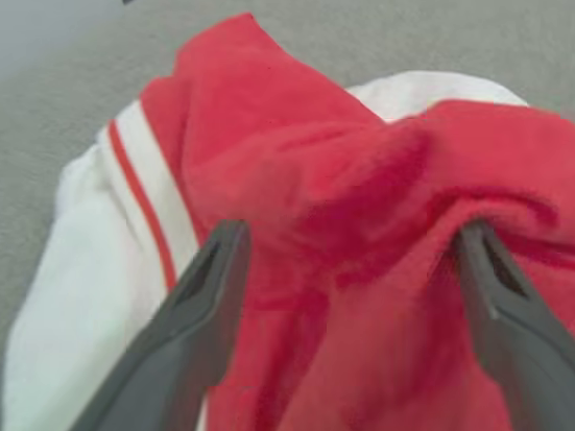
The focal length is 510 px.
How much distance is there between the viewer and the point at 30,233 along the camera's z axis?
0.675 feet

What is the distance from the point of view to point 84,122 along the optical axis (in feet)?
0.790

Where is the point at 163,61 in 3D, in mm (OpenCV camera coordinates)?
(-64, -79, 266)

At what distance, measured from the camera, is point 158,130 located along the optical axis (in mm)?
177

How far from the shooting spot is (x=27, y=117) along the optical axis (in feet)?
0.801

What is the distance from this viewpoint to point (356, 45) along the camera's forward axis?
27.7 centimetres

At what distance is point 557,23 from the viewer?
12.11 inches

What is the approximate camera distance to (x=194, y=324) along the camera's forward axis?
0.084 meters

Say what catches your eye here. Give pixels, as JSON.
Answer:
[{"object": "garment", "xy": [360, 202]}]

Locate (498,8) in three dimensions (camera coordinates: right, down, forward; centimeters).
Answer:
(13.7, -13.5, 31.2)

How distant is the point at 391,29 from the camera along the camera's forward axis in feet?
0.945

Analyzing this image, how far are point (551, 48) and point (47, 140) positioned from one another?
0.909 ft
